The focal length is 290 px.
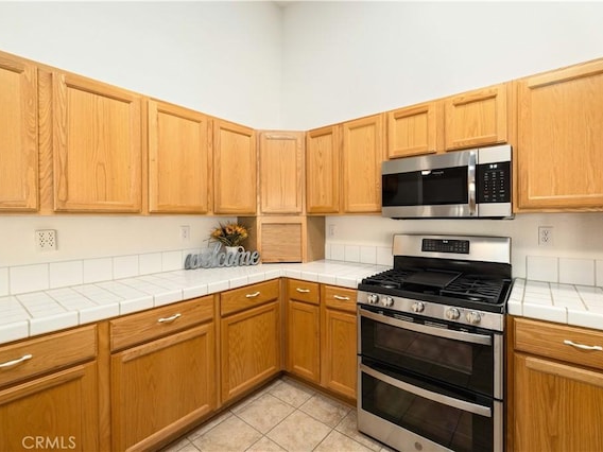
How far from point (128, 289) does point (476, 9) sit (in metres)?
2.95

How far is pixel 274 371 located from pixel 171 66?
100.0 inches

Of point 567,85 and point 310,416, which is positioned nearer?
point 567,85

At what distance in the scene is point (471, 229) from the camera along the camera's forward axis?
2002 mm

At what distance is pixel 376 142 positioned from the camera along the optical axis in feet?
7.01

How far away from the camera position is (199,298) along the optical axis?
179cm

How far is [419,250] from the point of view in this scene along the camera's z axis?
2131mm

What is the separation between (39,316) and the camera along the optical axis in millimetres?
1271

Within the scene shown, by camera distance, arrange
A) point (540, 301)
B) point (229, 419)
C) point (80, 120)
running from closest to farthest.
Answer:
point (540, 301) → point (80, 120) → point (229, 419)

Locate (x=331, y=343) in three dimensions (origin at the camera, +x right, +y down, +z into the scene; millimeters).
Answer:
(221, 835, 2045)

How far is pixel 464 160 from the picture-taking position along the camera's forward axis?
1708 mm

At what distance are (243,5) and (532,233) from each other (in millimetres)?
3154

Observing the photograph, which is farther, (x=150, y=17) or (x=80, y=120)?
(x=150, y=17)

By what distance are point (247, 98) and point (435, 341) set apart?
266 cm

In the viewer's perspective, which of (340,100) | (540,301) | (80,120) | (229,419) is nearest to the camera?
(540,301)

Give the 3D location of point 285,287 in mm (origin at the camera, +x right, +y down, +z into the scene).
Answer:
(-125, 490, 2318)

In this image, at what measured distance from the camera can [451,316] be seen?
143 cm

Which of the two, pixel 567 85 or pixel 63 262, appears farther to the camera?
pixel 63 262

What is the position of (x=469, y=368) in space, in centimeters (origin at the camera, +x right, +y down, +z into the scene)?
(84, 71, 140)

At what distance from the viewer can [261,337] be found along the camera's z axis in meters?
2.17

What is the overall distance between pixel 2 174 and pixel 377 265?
7.79ft

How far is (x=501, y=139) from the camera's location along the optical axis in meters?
1.61

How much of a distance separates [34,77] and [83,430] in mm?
1686
